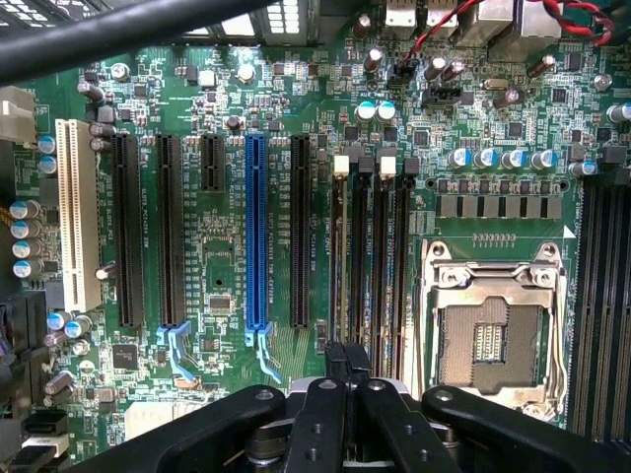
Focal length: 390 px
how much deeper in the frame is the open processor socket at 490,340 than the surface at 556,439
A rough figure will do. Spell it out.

eleven centimetres

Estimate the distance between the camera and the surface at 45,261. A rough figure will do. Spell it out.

nineteen centimetres

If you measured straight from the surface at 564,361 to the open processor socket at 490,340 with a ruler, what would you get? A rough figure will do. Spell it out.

four centimetres

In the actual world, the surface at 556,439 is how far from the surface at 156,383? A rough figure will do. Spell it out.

eighteen centimetres

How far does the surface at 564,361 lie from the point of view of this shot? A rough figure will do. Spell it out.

twenty centimetres

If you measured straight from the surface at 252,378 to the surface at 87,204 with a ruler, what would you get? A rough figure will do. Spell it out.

eleven centimetres

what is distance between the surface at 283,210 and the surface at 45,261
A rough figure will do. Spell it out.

twelve centimetres

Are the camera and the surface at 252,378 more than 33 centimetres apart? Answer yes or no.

no

